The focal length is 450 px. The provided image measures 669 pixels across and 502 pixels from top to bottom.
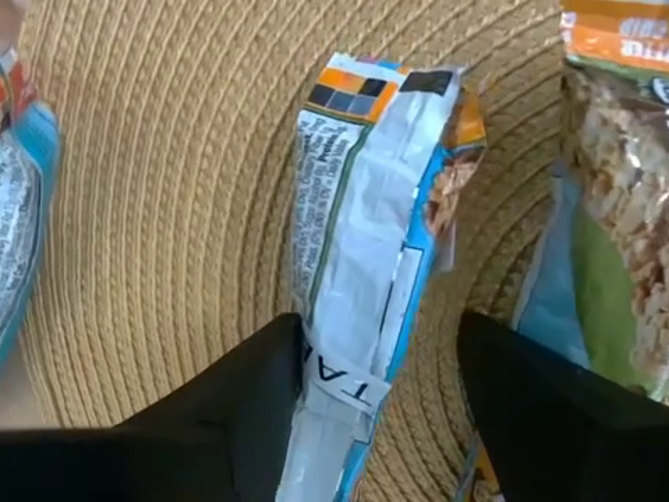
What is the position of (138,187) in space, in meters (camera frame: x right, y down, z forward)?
(-0.055, -0.018, 0.126)

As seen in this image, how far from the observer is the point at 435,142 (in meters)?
0.086

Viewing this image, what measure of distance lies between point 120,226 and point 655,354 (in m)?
0.131

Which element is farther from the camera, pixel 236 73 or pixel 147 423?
pixel 236 73

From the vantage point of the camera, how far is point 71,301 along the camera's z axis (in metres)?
0.140

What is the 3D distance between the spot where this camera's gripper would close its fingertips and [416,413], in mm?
26

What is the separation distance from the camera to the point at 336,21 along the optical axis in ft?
0.339

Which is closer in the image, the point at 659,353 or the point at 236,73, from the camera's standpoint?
the point at 659,353

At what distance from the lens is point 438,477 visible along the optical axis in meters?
0.117

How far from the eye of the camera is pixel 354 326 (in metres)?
0.090

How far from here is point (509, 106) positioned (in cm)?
9.7

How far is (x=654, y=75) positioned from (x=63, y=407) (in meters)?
0.182

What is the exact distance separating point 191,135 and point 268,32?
1.28 inches

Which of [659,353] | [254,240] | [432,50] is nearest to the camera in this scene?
[659,353]

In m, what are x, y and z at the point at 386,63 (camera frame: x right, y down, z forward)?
(0.012, -0.042, 0.100)

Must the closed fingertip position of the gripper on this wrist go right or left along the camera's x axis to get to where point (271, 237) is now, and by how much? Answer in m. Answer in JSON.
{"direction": "left", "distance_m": 0.027}

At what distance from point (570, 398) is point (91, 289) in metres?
0.130

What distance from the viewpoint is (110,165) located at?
127mm

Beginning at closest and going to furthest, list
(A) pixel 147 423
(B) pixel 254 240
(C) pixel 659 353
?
(A) pixel 147 423 < (C) pixel 659 353 < (B) pixel 254 240

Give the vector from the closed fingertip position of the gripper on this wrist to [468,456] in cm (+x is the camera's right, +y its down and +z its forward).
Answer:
(2.3, 3.2, 0.3)

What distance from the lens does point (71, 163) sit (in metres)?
0.129

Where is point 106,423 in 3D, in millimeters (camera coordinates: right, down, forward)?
(-73, 55, 144)

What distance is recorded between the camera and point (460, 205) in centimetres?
10.3

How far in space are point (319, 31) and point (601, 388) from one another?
0.092 metres

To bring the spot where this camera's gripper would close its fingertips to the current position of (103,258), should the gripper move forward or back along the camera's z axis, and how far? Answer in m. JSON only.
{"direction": "forward", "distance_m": 0.024}

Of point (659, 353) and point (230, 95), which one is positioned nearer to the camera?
point (659, 353)

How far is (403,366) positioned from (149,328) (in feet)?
0.246
